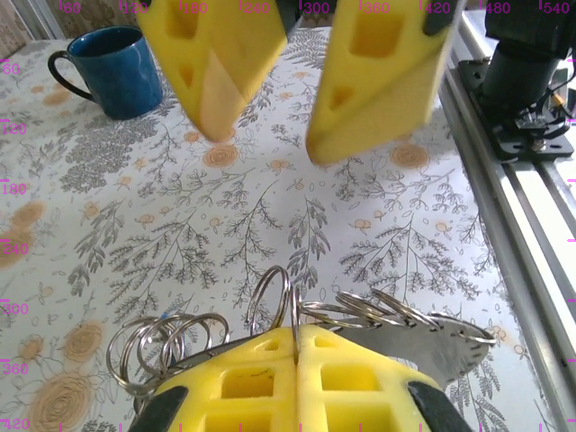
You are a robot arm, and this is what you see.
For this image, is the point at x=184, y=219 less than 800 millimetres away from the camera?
yes
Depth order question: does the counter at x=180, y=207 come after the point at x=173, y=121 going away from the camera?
no
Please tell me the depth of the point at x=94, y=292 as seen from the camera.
284 millimetres or so.
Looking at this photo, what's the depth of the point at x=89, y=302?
Maybe 279 millimetres.
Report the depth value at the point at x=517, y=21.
Depth: 319 millimetres.
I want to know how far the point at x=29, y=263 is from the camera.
The point at x=29, y=263 sits about 310 millimetres away.
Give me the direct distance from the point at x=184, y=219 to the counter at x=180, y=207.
Close to 17 millimetres.
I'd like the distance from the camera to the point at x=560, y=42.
Around 310 millimetres.
